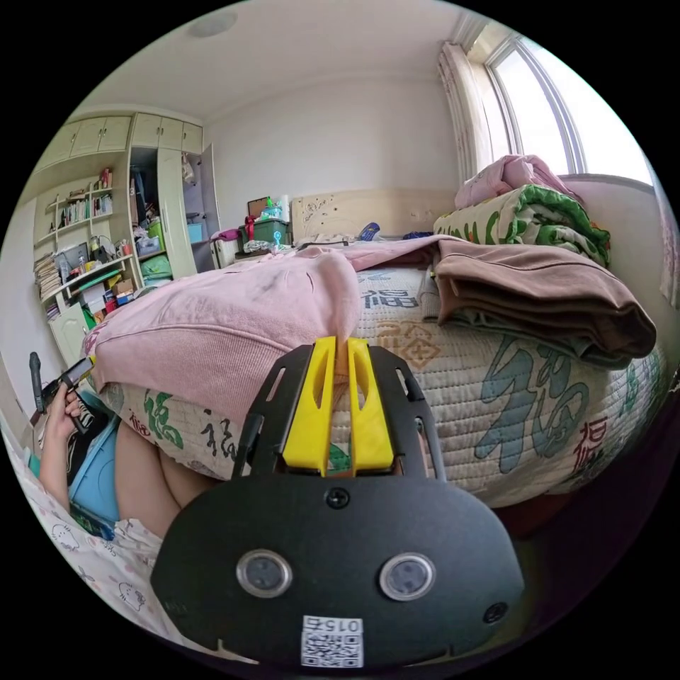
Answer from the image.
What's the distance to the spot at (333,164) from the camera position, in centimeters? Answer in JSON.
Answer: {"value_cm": 234.5}
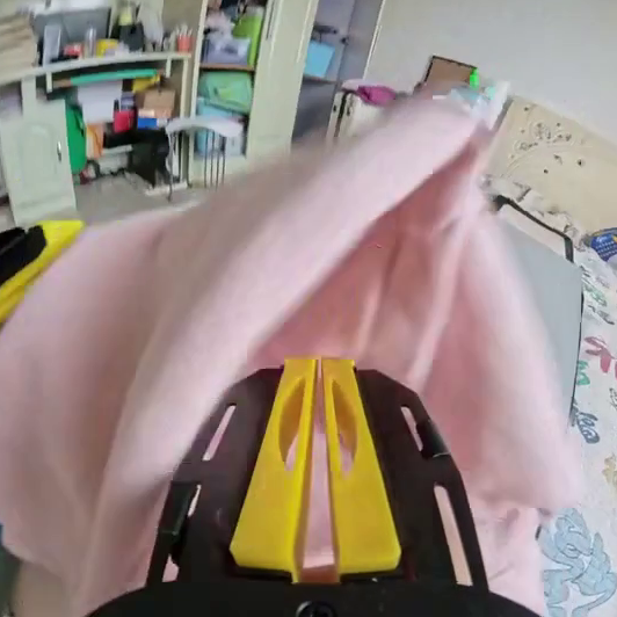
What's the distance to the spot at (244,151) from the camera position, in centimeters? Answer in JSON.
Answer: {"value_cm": 314.3}
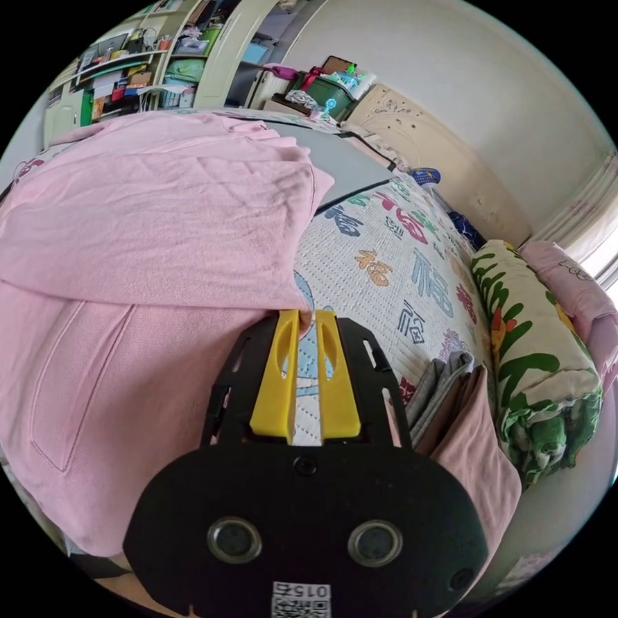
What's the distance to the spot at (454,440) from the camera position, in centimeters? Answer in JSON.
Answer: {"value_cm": 16.2}
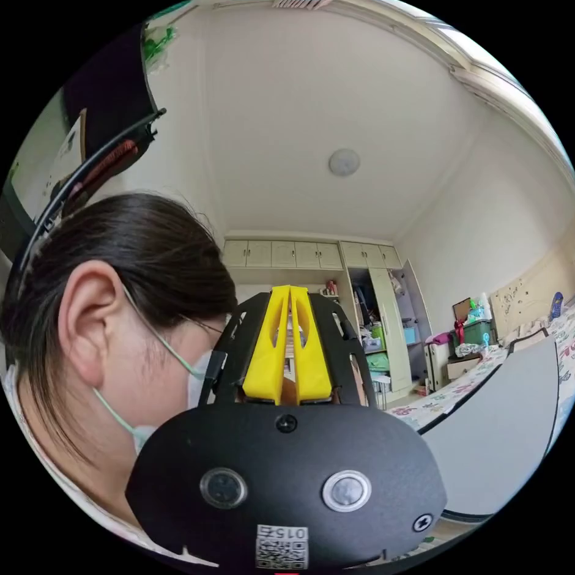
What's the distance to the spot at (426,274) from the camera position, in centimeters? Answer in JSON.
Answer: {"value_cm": 316.6}
